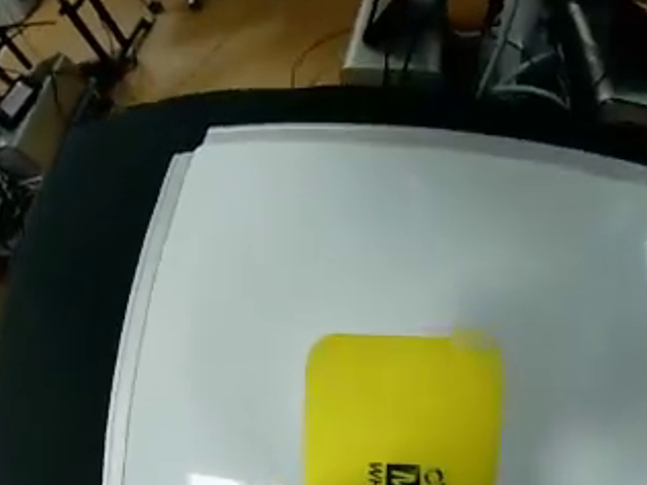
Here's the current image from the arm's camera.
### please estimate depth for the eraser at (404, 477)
8.2 cm.

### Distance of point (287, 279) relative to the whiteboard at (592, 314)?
17.5 cm.

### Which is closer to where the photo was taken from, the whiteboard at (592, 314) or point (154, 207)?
The whiteboard at (592, 314).

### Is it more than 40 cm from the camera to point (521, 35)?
Yes.

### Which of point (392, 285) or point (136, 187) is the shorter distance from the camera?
Point (392, 285).

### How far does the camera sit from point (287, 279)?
24.7 cm.

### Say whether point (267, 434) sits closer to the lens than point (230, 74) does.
Yes.

